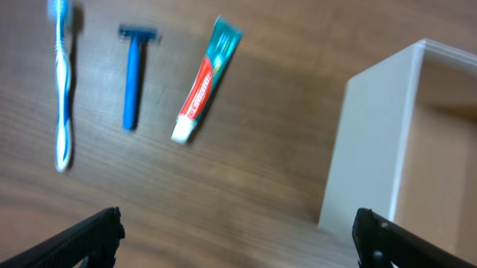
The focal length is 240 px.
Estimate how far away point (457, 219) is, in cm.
30.1
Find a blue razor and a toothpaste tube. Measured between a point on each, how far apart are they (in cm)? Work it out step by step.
Blue razor: at (141, 34), depth ≈ 26.3 cm
Toothpaste tube: at (226, 37), depth ≈ 27.2 cm
Difference across the image ≈ 9.2 cm
Depth difference = 27.2 - 26.3 = 0.9 cm
Total distance = √(difference across the image² + depth difference²) = √(9.2² + 0.9²) = 9.2 cm
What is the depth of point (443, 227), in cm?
29.7
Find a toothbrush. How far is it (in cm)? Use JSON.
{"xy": [63, 151], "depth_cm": 24.3}
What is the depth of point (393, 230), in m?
0.073
